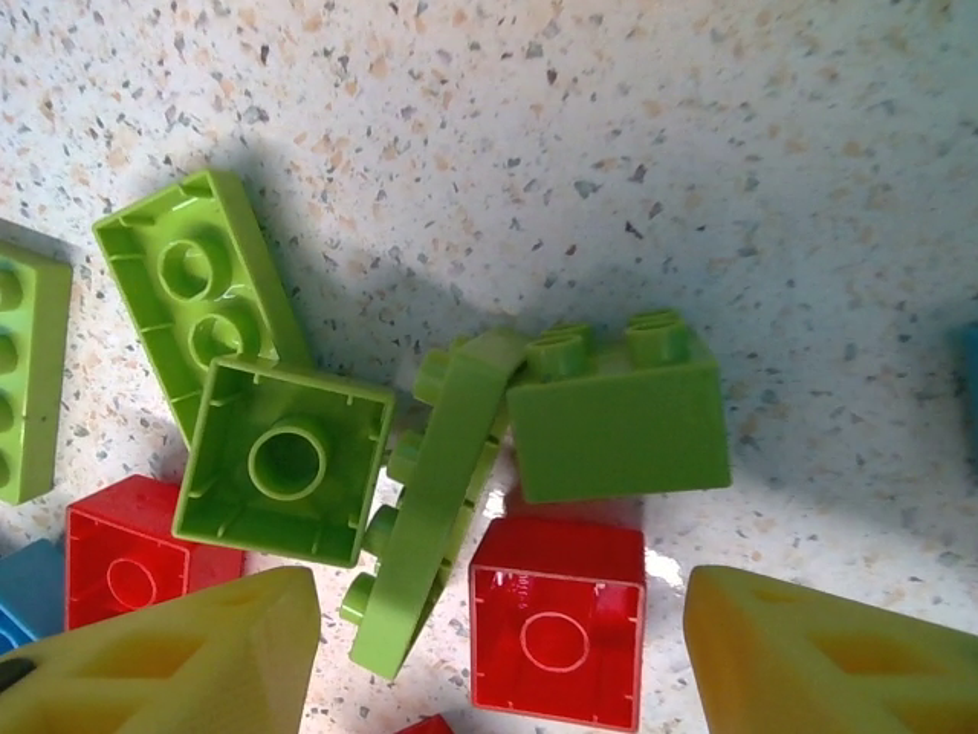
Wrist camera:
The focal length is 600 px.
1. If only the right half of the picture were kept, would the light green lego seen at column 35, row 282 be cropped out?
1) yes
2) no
1) yes
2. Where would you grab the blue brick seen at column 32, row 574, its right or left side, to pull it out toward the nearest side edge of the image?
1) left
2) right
1) left
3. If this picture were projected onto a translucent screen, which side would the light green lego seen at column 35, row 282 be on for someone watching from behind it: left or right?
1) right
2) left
1) right
